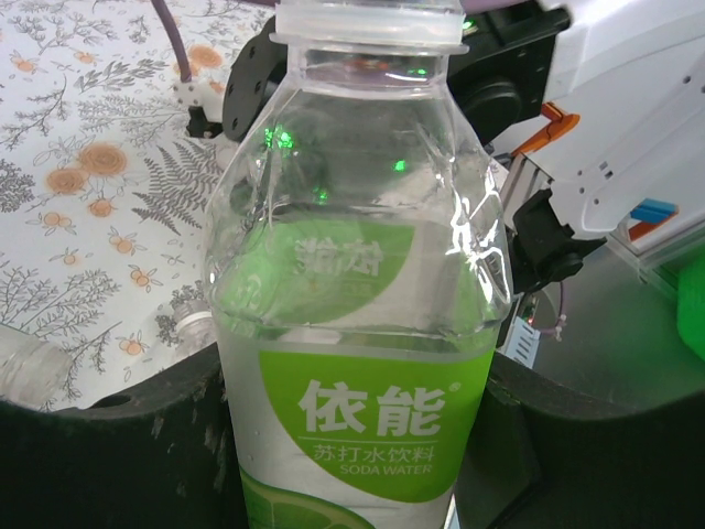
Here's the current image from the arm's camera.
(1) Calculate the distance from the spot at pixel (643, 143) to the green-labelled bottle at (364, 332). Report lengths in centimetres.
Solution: 40.3 centimetres or so.
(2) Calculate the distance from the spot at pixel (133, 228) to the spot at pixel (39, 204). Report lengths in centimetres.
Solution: 7.6 centimetres or so.
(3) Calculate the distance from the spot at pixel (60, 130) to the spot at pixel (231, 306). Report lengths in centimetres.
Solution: 44.4 centimetres or so.
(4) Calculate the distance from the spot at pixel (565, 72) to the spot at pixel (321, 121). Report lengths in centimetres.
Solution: 20.5 centimetres or so.
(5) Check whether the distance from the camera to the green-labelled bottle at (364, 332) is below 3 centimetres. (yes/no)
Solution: no
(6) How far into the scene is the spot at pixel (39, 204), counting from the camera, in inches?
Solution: Close to 14.4 inches.
